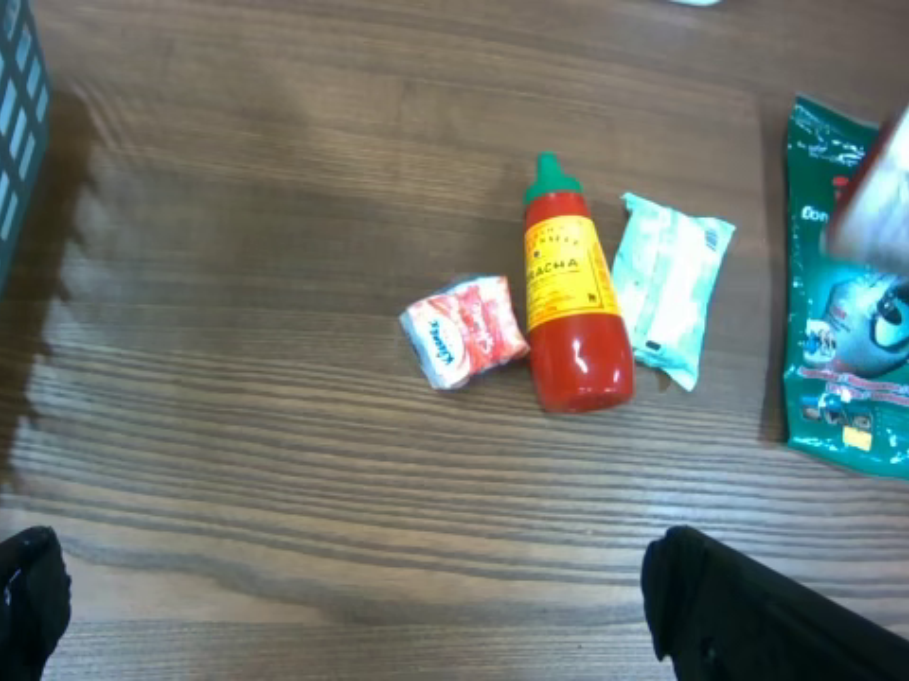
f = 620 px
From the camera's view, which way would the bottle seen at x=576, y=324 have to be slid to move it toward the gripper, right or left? Left.
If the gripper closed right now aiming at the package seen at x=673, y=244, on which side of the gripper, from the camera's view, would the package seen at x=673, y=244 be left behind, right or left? Right.
